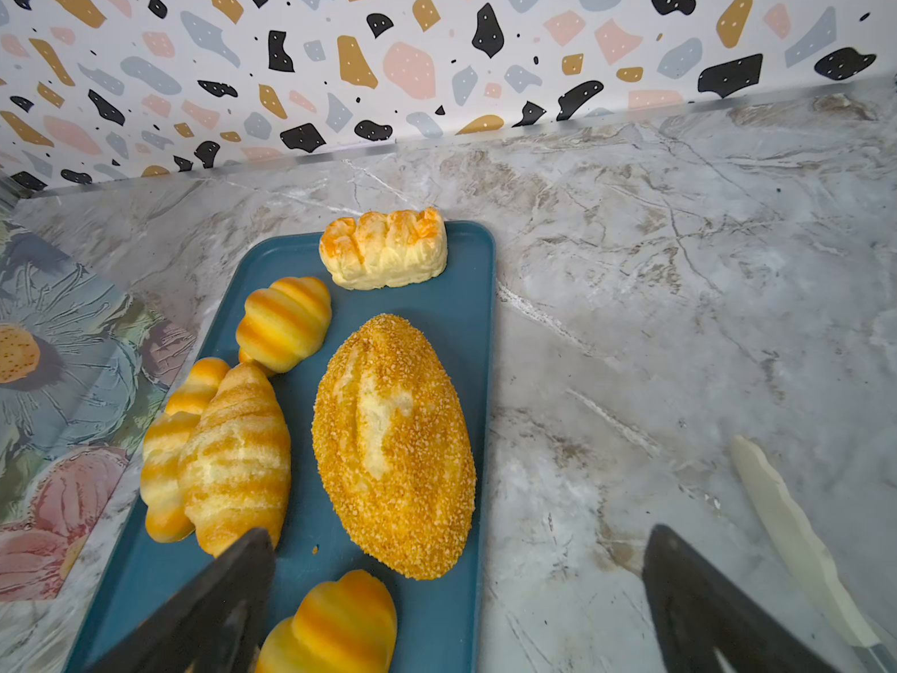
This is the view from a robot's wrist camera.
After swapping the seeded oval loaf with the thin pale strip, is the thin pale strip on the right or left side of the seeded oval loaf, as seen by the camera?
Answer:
Left
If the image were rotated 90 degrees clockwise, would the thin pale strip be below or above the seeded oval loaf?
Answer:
Below
